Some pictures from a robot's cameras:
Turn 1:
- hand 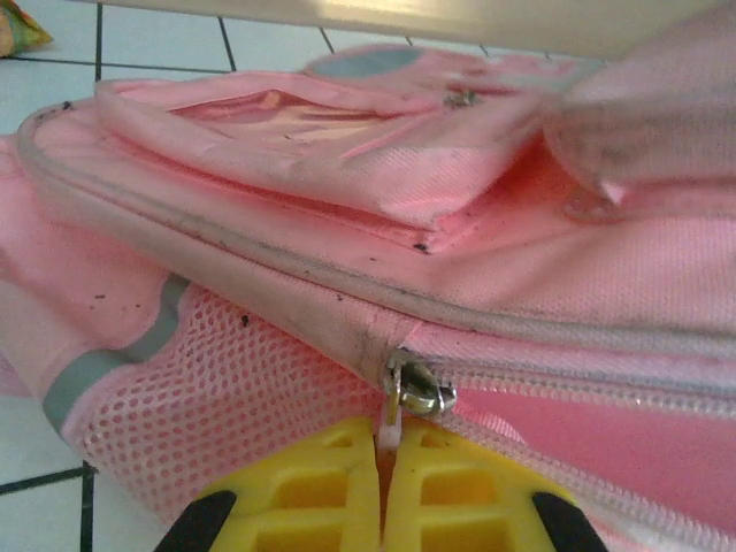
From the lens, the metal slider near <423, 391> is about 0.082 m away.
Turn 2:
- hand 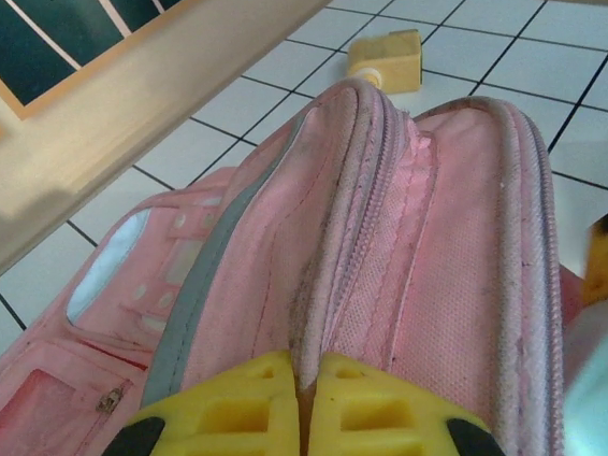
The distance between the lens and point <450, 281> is 0.096 m.
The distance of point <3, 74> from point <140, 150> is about 0.166 m.
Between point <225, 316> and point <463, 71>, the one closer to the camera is point <225, 316>.
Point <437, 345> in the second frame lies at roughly 0.088 m from the camera.
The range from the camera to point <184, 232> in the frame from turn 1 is 0.120 m.
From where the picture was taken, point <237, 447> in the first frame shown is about 0.118 m away.
